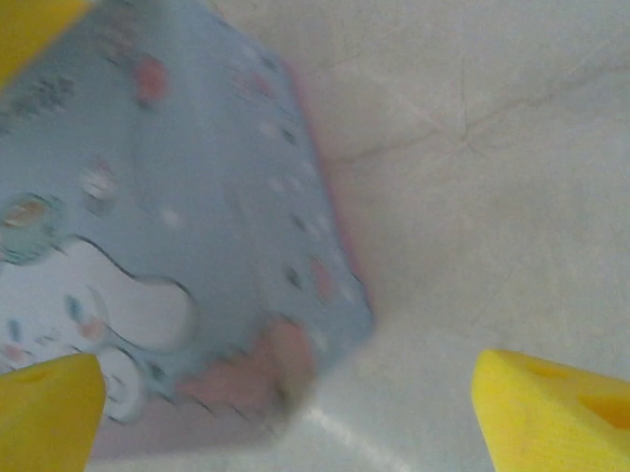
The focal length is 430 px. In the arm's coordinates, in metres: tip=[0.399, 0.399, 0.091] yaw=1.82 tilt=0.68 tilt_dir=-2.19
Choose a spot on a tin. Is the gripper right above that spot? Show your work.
Tin: pixel (156, 202)
Going straight down, the gripper lands at: (378, 315)
Gap right in the picture ≈ -0.035 m
Gap up in the picture ≈ 0.039 m
Picture right, in the arm's axes = (cos(yaw), sin(yaw)) = (cos(1.82), sin(1.82)) = (-0.247, 0.969)
Picture up, in the arm's axes = (-sin(yaw), cos(yaw)) = (-0.969, -0.247)
Move = gap right × picture right + gap up × picture up = -0.035 × (-0.247, 0.969) + 0.039 × (-0.969, -0.247) = (-0.029, -0.044) m
Target = tip + move = (0.399, 0.399) + (-0.029, -0.044) = (0.370, 0.355) m
Length of the move = √((-0.029)² + (-0.044)²) = 0.053 m
Lined up (within 0.02 m)? 0.053 ≥ 0.02, so no
